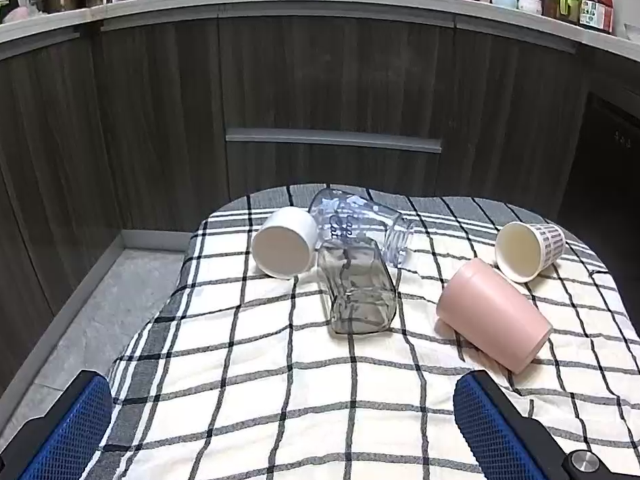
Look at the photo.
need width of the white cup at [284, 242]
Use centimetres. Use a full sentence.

The width across the white cup at [284, 242] works out to 7.1 centimetres.

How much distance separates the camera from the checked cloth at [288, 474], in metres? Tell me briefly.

The depth of the checked cloth at [288, 474] is 0.277 metres.

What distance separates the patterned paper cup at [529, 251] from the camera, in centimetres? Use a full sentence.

From the lens, the patterned paper cup at [529, 251] is about 44.0 centimetres away.

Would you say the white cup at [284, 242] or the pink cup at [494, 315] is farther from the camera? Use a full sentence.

Of the white cup at [284, 242] and the pink cup at [494, 315], the more remote from the camera is the white cup.

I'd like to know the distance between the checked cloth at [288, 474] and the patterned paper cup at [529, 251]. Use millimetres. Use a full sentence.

The distance separating the checked cloth at [288, 474] and the patterned paper cup at [529, 251] is roughly 376 millimetres.

